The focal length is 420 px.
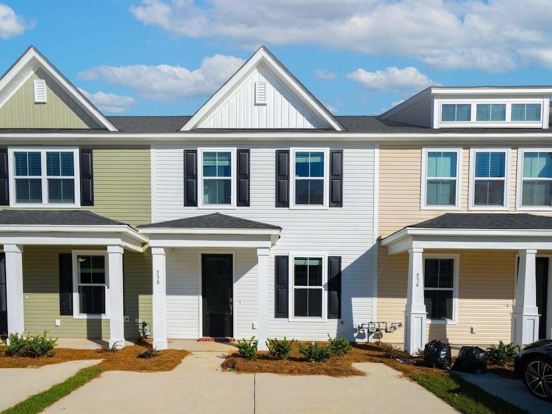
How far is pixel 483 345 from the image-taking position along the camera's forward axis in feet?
40.0

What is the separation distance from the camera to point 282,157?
12293 mm

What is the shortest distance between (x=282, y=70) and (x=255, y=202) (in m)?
3.91

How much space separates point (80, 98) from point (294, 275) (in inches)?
326

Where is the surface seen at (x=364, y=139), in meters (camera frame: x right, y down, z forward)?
(2.57, -1.97, 12.21)

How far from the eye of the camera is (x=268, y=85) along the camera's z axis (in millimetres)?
12396

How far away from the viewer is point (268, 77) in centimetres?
1239

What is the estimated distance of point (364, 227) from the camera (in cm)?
1240

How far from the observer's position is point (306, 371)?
936cm

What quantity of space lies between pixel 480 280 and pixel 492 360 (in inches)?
105

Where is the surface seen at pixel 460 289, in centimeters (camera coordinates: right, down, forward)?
(539, 241, 1234)

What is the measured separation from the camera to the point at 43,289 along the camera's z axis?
12474 millimetres

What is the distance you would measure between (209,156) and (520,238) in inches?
338

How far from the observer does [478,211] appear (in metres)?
12.3

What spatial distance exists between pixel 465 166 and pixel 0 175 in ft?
45.1

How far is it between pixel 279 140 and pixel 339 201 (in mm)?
2517

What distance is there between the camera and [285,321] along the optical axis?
12.3 m

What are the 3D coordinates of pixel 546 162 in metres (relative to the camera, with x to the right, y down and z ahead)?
(7.86, -1.30, 12.30)
